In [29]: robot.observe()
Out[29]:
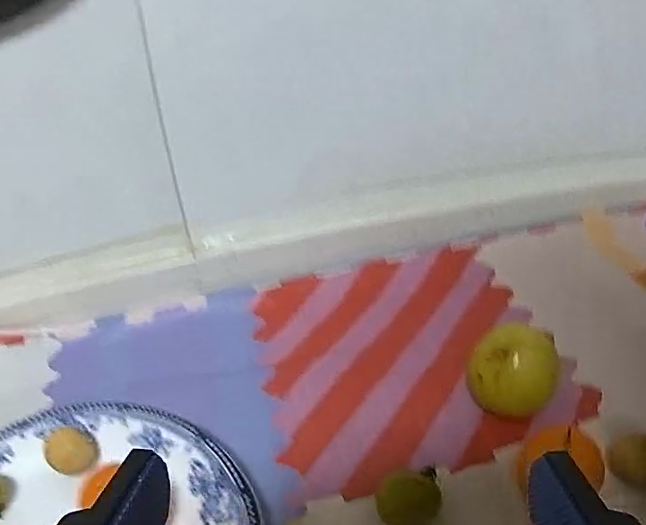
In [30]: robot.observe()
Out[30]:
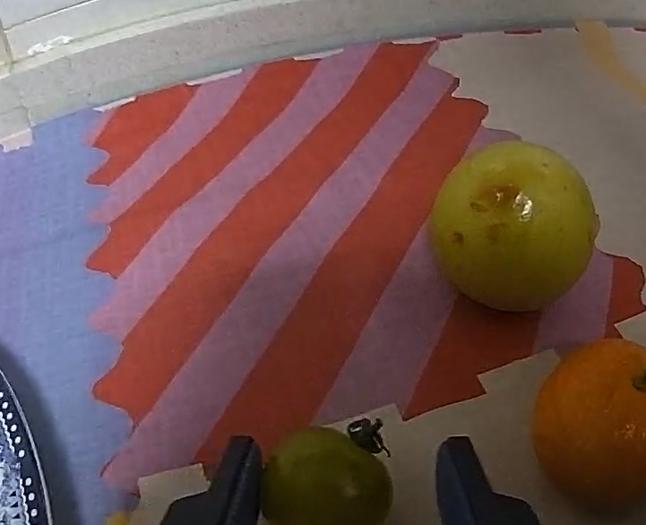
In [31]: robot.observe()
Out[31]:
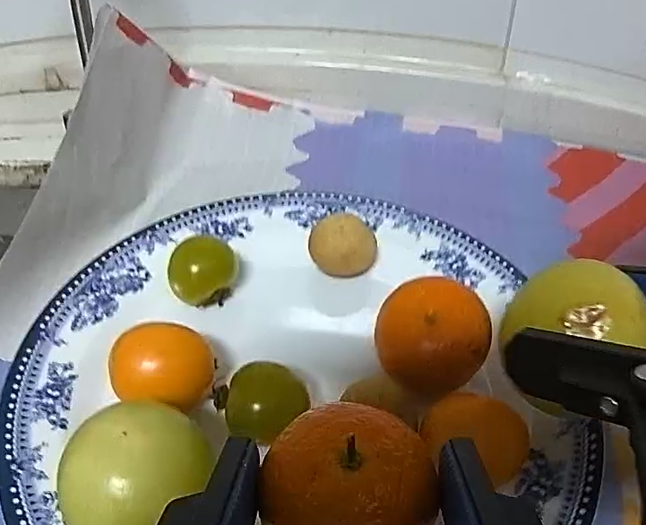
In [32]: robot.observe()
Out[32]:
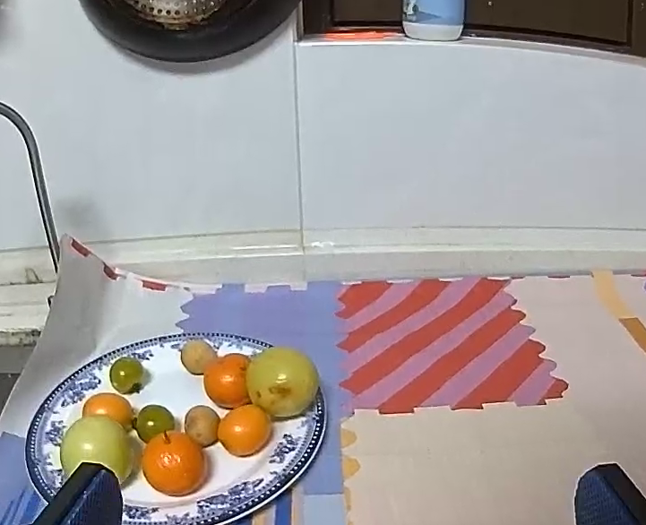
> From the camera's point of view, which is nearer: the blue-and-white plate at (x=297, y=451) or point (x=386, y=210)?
The blue-and-white plate at (x=297, y=451).
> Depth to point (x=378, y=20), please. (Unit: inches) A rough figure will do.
21in.
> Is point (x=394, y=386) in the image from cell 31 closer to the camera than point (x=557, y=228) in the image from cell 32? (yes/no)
Yes.
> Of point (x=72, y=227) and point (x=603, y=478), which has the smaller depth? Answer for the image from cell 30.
Point (x=603, y=478).
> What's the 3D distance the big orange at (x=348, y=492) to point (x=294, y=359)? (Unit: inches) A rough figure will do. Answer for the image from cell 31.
4in.
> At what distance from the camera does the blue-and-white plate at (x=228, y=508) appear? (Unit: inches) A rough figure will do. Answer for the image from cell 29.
9in.
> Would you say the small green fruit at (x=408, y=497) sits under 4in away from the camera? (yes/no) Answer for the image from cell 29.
No.
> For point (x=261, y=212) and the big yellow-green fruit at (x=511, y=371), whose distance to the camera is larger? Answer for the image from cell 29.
Point (x=261, y=212).
